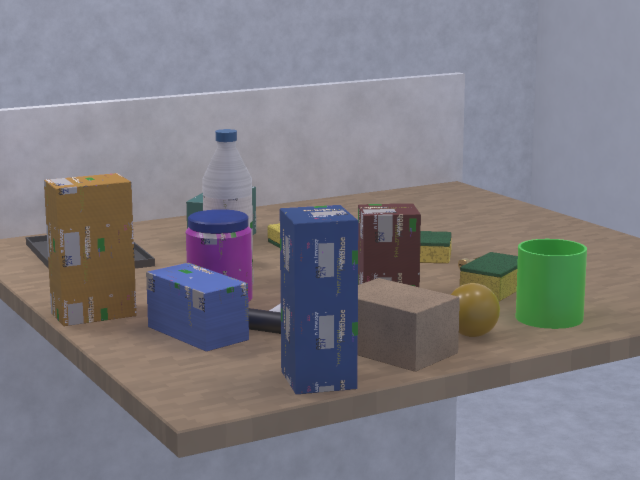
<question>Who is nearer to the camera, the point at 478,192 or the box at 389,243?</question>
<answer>the box at 389,243</answer>
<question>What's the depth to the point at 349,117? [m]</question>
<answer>2.39 m</answer>
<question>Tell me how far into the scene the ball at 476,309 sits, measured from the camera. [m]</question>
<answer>1.60 m</answer>
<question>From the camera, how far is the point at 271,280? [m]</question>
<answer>1.88 m</answer>
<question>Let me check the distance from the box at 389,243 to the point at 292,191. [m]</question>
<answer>0.63 m</answer>
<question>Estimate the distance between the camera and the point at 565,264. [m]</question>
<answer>1.65 m</answer>
